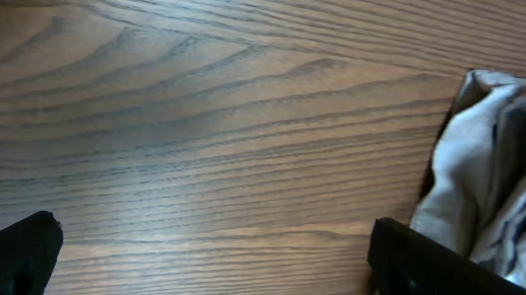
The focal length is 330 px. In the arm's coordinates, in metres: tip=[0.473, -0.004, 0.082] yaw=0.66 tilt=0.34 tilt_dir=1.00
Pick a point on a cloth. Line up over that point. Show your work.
Cloth: at (476, 212)
Going straight down, the gripper lands at: (160, 122)
Error right in the image ≈ 0.266 m
Error up in the image ≈ -0.109 m
Image right, in the arm's axes = (cos(yaw), sin(yaw)) = (cos(0.66), sin(0.66)) = (0.790, 0.613)
Image up, in the arm's axes = (-sin(yaw), cos(yaw)) = (-0.613, 0.790)
Move = error right × image right + error up × image up = 0.266 × (0.790, 0.613) + (-0.109) × (-0.613, 0.790) = (0.277, 0.077) m
New position = tip + move = (0.473, -0.004) + (0.277, 0.077) = (0.750, 0.073) m
Distance to move = √(0.277² + 0.077²) = 0.288 m
Lined up before moving (within 0.02 m)? 0.288 ≥ 0.02, so no
